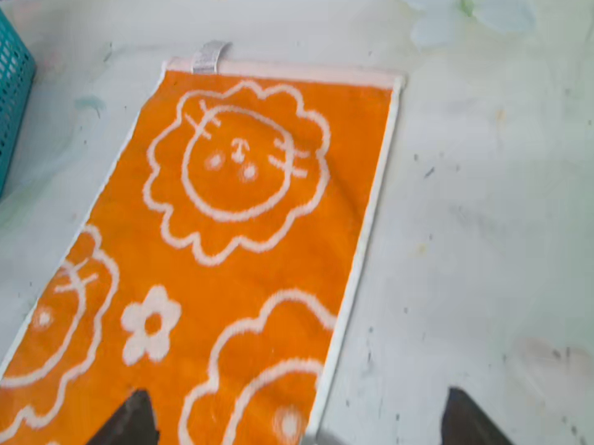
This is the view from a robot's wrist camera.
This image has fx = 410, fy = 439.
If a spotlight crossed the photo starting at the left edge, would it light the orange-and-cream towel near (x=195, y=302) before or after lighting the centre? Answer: Before
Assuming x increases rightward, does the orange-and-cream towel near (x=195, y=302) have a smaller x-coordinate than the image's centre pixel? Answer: Yes
